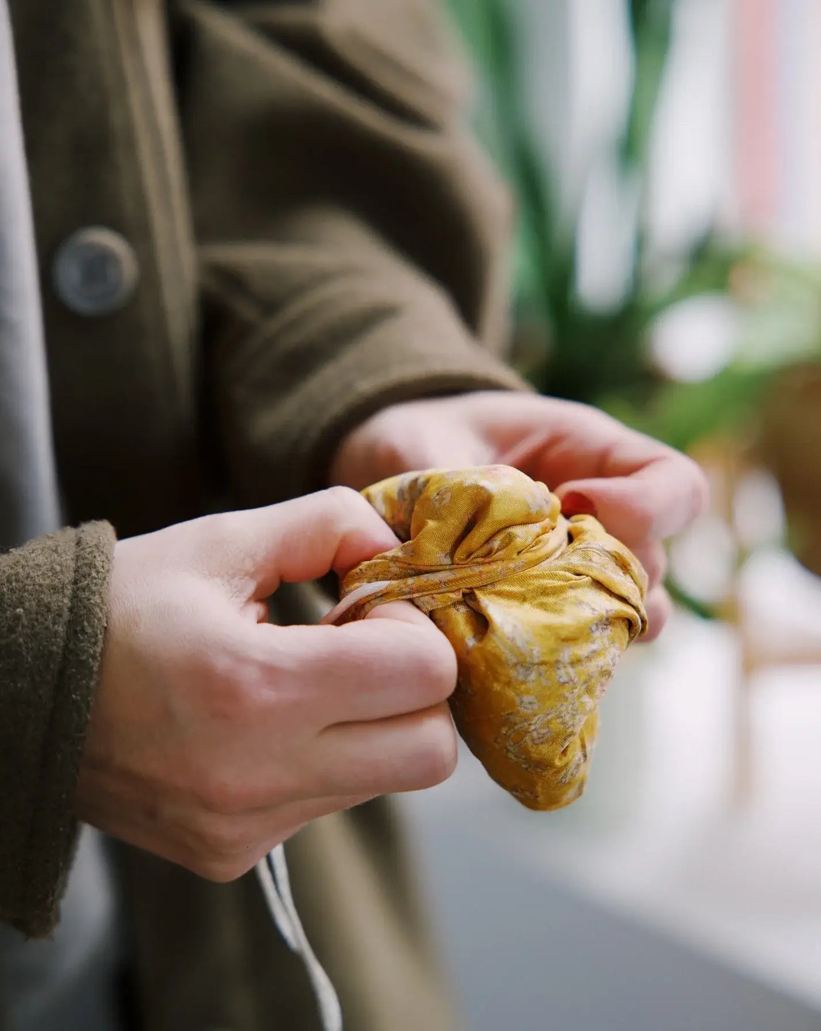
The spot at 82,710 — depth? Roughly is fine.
Its depth is about 35 cm.
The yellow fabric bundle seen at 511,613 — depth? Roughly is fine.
Its depth is about 37 cm.
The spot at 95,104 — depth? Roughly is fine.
Its depth is about 47 cm.
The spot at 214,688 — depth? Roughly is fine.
Its depth is about 34 cm.
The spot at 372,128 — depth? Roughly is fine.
Its depth is about 54 cm.
